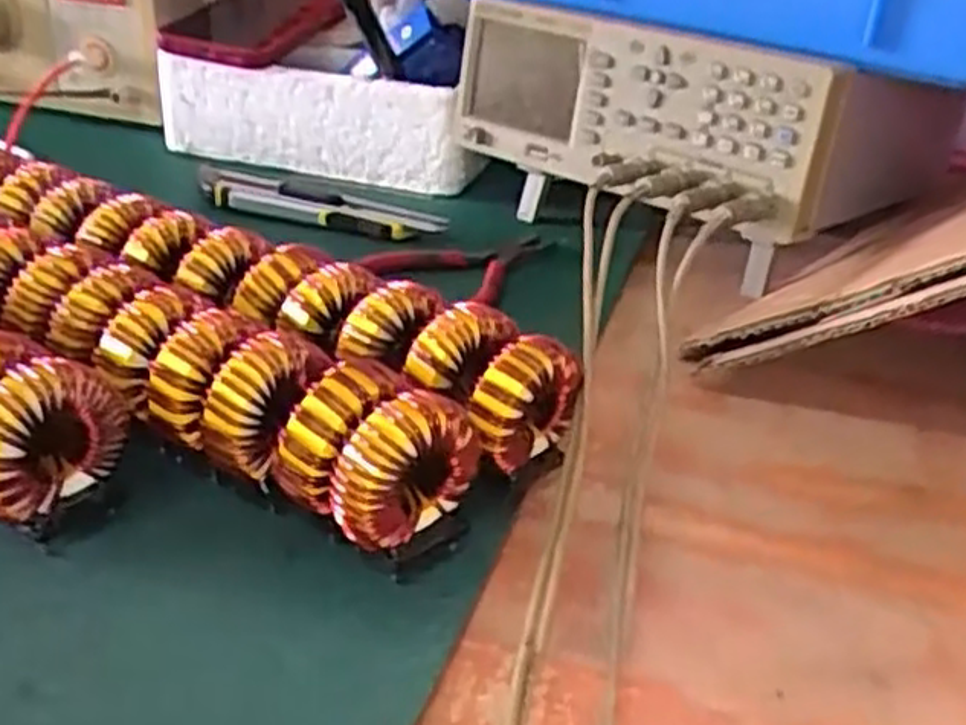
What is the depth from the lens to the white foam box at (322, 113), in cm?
63.0
